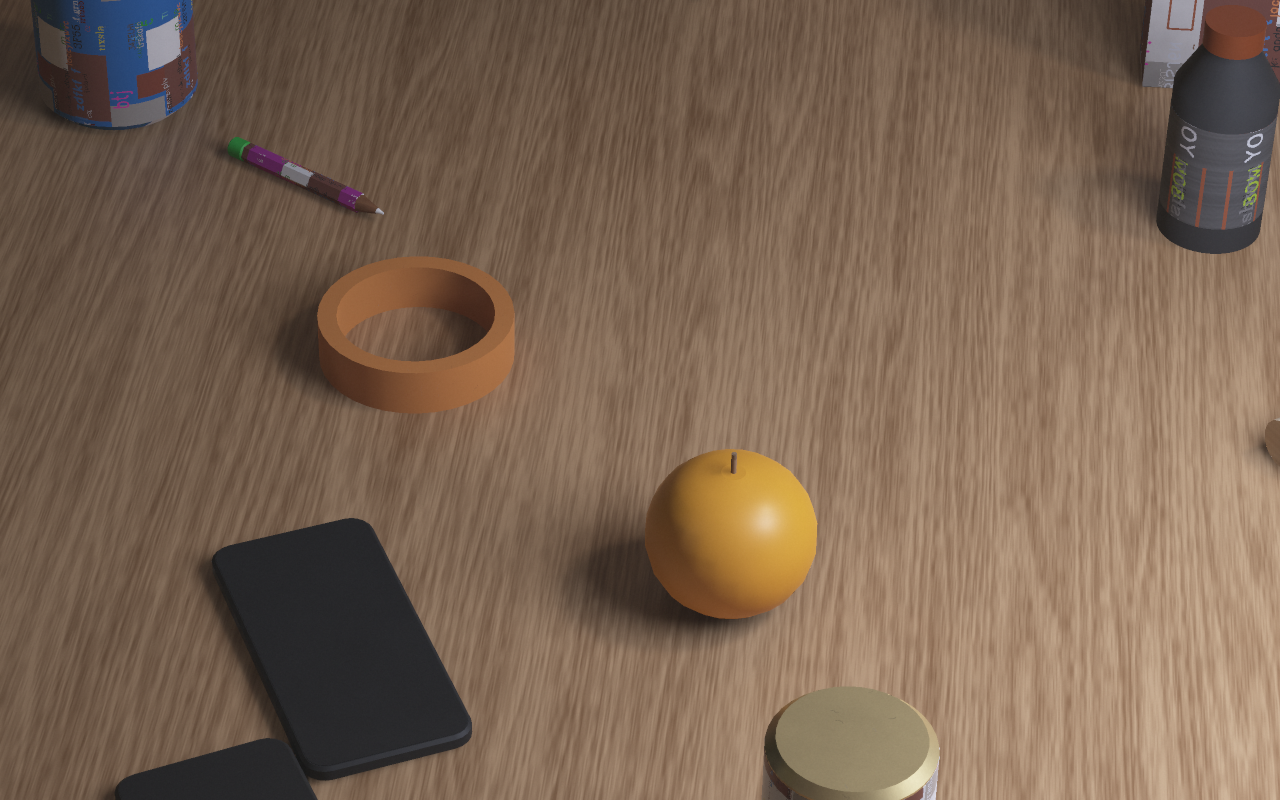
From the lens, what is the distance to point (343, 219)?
1831 millimetres

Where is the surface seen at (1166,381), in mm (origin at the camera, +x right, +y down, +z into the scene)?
(254, -9, 1735)

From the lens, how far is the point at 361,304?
1.756 meters

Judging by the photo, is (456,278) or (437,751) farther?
(456,278)

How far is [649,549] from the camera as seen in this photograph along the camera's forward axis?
157.4 centimetres

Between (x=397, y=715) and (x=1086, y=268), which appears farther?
(x=1086, y=268)

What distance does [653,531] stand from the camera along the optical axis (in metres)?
1.568

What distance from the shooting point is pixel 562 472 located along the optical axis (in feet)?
5.487

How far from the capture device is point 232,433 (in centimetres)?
169.1

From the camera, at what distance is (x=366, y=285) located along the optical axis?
1753 mm

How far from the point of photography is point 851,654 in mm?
1576

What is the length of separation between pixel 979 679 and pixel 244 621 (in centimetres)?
32.1

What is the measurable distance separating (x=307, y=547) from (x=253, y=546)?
2.4cm

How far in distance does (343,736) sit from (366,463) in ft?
0.636

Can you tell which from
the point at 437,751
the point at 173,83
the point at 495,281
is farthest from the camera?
the point at 173,83

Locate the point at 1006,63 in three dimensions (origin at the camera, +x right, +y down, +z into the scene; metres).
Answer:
(0.199, -0.183, 1.958)

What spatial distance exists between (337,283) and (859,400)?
0.850ft
